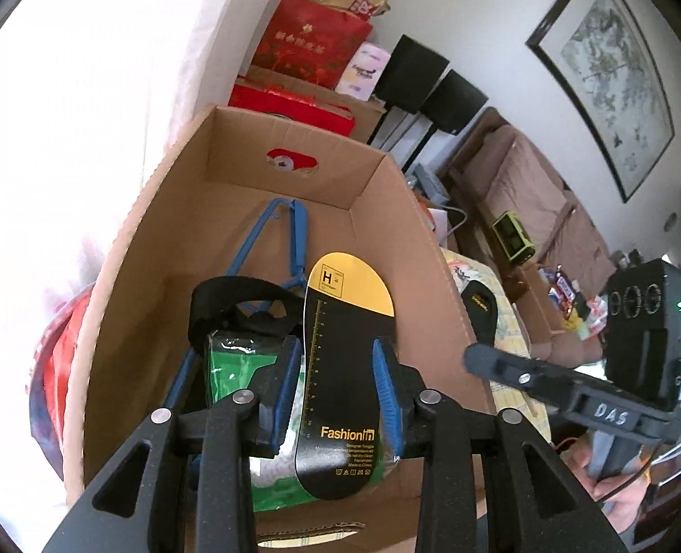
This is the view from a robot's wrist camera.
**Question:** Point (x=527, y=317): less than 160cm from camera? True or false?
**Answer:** true

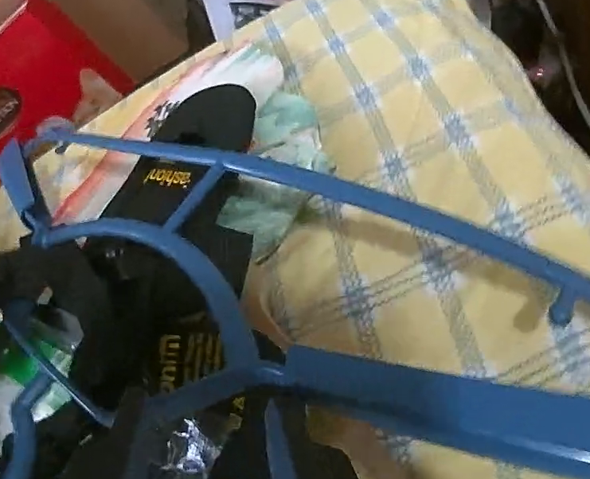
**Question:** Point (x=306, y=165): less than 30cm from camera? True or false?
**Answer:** true

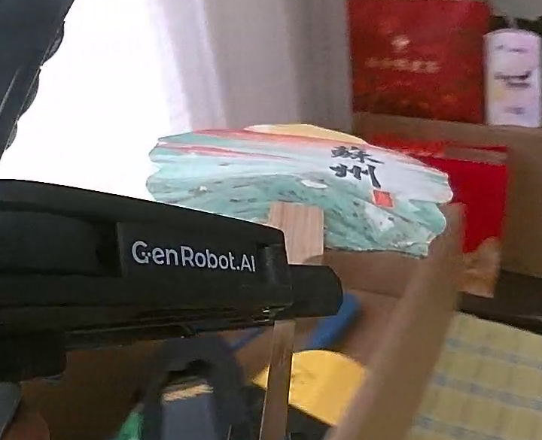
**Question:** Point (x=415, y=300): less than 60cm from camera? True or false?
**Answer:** true

